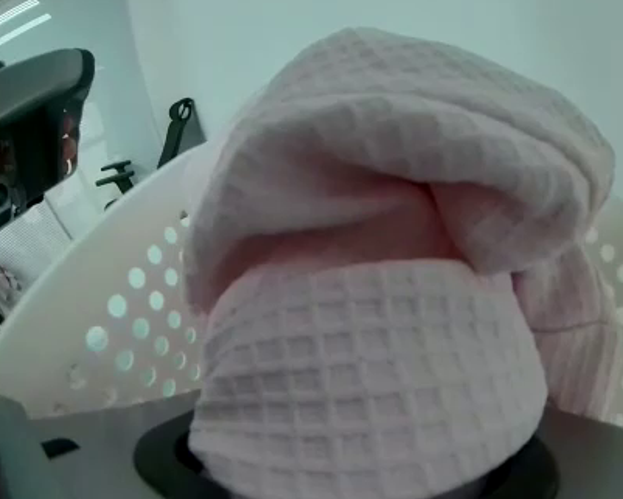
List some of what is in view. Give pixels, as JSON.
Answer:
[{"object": "basket wall", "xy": [97, 327]}, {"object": "pink cloth", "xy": [378, 333]}]

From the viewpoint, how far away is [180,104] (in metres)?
1.355

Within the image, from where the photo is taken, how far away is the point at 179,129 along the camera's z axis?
135.2 cm

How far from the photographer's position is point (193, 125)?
4.891ft

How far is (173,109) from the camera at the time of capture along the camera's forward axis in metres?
1.422

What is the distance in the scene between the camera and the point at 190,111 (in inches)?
54.92

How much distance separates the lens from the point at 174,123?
55.34 inches
